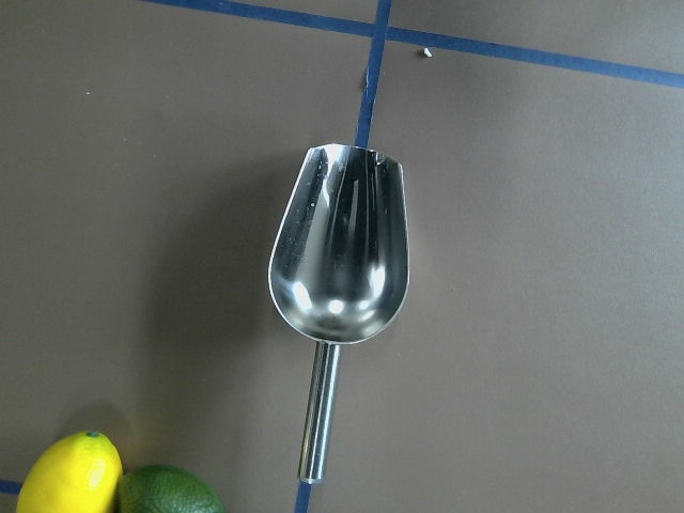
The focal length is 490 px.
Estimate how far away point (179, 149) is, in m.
0.385
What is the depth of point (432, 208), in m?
0.387
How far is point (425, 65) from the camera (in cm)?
38.4
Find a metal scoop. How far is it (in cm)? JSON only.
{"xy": [338, 267], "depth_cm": 35.5}
